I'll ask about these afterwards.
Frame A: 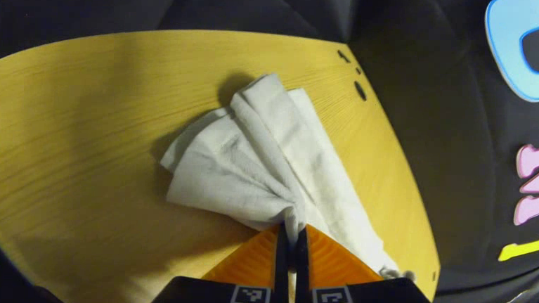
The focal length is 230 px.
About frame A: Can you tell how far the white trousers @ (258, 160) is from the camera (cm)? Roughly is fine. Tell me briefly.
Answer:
The white trousers @ (258, 160) sits about 16 centimetres away.
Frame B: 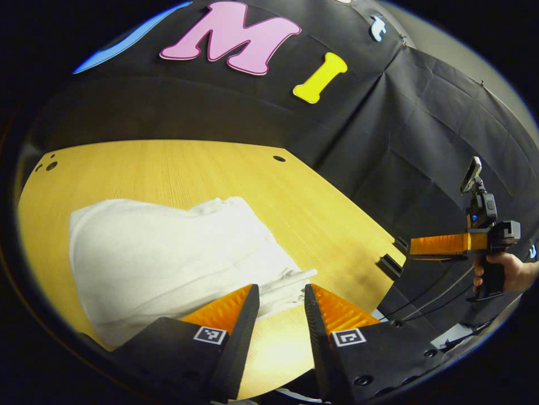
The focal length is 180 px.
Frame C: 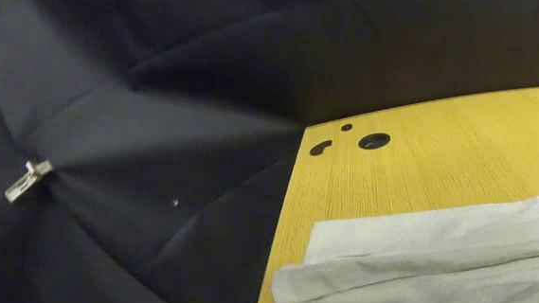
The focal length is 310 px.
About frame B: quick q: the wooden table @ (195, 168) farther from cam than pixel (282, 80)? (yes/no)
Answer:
No
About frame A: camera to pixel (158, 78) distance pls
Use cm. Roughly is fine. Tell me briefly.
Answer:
13 centimetres or so.
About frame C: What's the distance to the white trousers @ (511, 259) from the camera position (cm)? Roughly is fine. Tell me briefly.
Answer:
I'd say 17 centimetres.
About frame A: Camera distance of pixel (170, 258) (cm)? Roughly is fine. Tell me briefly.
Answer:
Depth: 10 centimetres.
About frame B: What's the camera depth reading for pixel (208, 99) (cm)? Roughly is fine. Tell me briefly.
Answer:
Estimated at 47 centimetres.
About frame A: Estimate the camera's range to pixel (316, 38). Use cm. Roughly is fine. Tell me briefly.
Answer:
It's 59 centimetres away.
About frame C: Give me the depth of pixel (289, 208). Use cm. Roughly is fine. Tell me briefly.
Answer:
Its depth is about 39 centimetres.
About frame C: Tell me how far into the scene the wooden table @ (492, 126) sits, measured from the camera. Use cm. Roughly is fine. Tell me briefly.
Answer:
The camera is 40 centimetres from the wooden table @ (492, 126).
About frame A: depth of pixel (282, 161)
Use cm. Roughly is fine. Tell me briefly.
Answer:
Somewhere near 17 centimetres.
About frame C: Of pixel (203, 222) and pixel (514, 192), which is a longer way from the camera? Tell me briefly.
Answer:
Farther: pixel (203, 222)
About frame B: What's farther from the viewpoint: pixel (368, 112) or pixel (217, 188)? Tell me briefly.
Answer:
Pixel (368, 112) is further.
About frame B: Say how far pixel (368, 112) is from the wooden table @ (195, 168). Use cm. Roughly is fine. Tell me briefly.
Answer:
Roughly 95 centimetres in a straight line.
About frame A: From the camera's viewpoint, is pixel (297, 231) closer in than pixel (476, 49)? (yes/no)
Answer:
Yes
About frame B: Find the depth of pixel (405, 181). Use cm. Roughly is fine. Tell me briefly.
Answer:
Somewhere near 77 centimetres.
